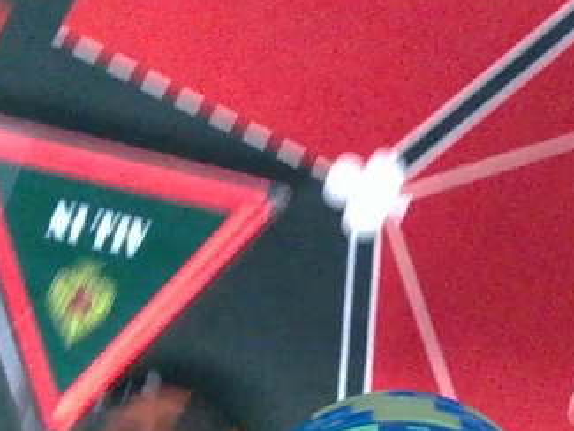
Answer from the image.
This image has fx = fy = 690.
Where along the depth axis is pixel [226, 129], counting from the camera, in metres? Approximately 0.144 m.
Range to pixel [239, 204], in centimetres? Approximately 14.0 cm.
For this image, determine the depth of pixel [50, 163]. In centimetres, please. Approximately 14.4 cm.
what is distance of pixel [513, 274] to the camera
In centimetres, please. Approximately 13.5 cm.
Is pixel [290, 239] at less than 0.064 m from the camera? Nope.
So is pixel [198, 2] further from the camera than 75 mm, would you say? Yep.
